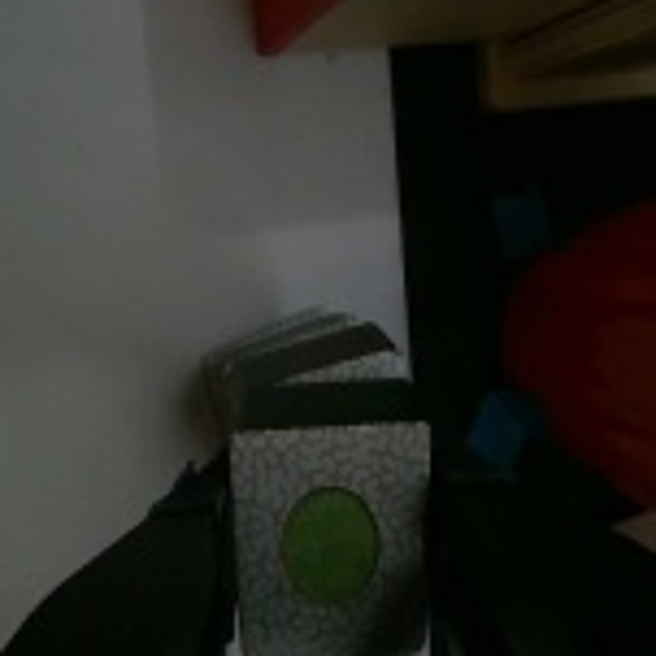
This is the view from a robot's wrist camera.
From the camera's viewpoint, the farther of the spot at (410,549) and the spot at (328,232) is the spot at (328,232).
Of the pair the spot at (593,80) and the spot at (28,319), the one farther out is the spot at (593,80).
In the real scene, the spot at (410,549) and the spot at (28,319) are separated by 13.4 centimetres, point to point.
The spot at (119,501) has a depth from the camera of 21.1 centimetres.
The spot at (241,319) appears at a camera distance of 22.6 centimetres.
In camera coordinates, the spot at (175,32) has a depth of 21.1 centimetres.
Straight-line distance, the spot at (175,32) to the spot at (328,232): 6.9 centimetres.
